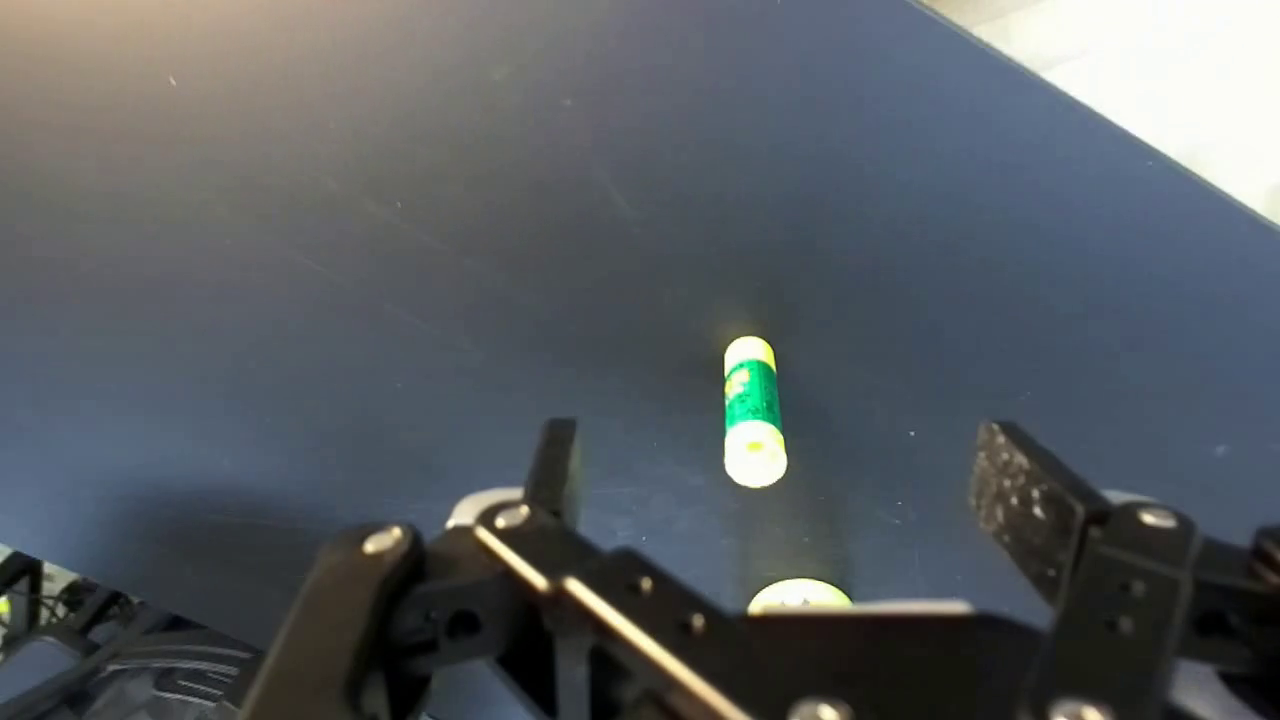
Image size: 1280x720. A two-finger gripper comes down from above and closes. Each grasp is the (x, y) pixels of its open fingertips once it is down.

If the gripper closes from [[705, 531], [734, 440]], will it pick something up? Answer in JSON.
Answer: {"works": false, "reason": "finger_hits_object"}

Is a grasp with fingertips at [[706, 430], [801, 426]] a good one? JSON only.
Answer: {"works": true}

